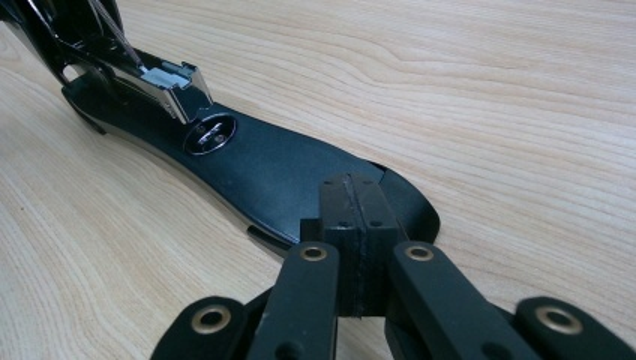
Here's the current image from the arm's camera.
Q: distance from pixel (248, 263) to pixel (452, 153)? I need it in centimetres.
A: 10.0 centimetres
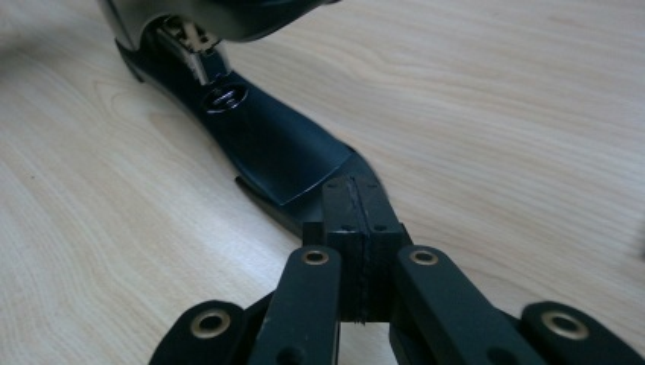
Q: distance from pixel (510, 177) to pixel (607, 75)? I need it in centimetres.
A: 10.8 centimetres
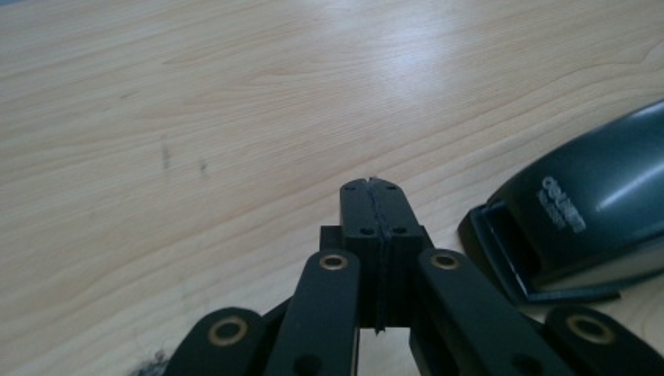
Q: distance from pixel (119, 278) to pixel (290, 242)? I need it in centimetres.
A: 8.6 centimetres
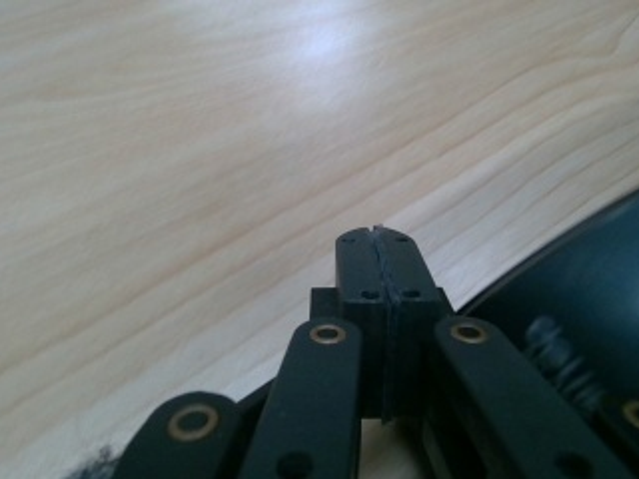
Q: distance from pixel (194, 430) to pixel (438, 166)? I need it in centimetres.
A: 12.9 centimetres
